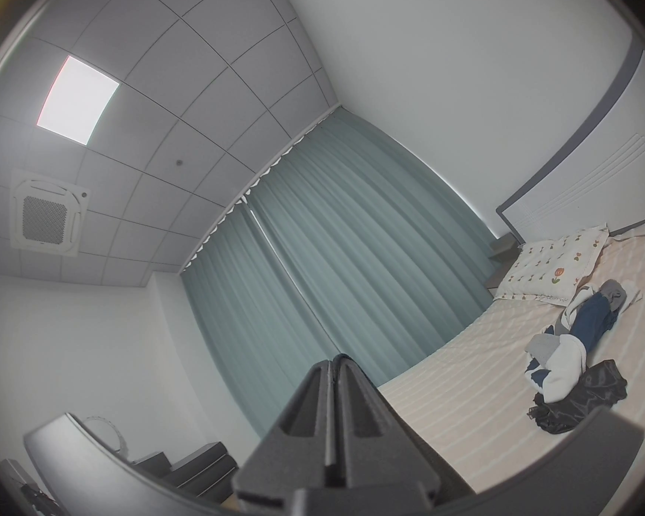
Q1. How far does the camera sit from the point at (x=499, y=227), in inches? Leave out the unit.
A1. 45.4

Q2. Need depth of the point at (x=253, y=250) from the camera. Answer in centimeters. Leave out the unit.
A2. 213.3

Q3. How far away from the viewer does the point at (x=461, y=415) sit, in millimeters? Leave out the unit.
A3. 443

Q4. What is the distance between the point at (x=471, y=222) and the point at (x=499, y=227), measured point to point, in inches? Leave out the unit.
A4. 10.3

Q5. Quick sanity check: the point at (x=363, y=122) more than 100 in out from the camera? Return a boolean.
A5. false

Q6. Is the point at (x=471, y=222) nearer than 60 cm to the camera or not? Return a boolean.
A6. false

